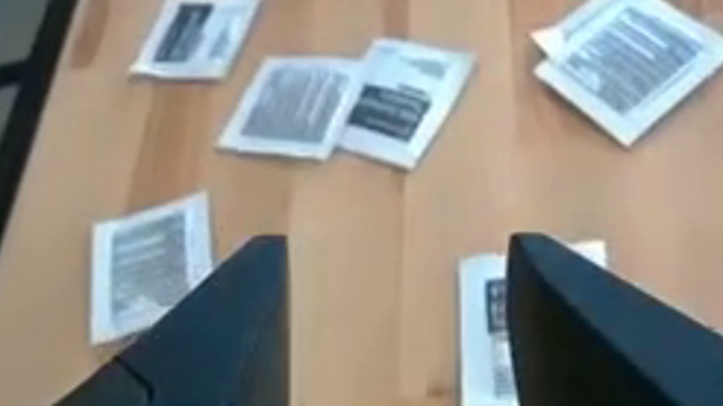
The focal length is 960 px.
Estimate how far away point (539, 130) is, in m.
0.35
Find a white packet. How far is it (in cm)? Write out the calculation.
Pixel: (151, 248)
Opposite edges: (93, 285), (209, 251)
Span in pixels = sqrt((209 - 93)^2 + (285 - 251)^2) = 121 px
Physical span ≈ 5.1 cm
Depth = focal length * physical span / span in pixels = 960 * 5.1 / 121 = 40.5 cm
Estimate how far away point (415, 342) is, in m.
0.32
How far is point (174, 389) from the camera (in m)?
0.07
